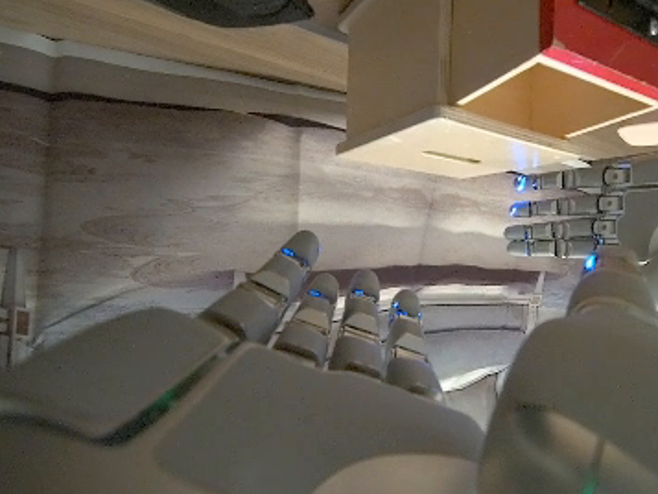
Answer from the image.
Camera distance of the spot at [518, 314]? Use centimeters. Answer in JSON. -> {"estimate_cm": 78.6}
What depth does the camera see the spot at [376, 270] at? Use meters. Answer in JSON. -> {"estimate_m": 0.597}
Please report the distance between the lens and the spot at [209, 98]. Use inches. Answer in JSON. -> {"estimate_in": 20.0}
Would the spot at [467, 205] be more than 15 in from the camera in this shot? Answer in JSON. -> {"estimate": true}
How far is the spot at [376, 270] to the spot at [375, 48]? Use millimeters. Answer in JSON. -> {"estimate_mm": 331}
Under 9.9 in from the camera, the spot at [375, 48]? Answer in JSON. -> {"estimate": false}
